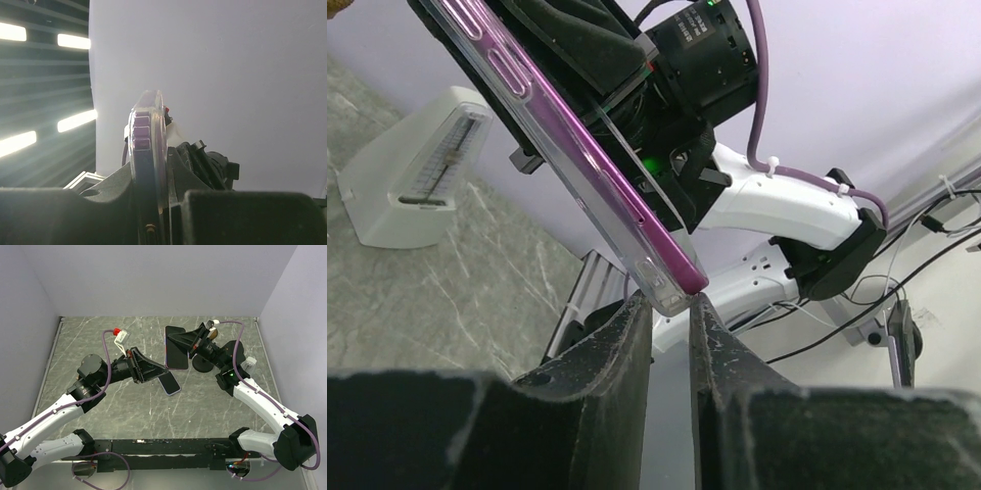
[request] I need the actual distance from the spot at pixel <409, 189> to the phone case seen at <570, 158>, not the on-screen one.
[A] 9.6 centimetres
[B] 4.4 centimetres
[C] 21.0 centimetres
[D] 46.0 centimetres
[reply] D
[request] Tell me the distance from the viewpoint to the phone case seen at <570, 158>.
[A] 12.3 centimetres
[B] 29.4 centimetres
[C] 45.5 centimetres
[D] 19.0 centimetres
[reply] A
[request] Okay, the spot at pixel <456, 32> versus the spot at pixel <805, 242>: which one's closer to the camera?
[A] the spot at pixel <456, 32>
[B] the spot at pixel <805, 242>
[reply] A
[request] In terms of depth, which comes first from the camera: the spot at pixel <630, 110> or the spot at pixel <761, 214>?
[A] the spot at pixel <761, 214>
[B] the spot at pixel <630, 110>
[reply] B
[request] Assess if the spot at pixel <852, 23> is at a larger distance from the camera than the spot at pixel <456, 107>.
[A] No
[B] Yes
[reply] B
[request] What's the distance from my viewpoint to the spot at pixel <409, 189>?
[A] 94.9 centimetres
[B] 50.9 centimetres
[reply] B
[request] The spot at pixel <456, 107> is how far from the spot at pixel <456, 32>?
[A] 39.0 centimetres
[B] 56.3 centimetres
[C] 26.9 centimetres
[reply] A
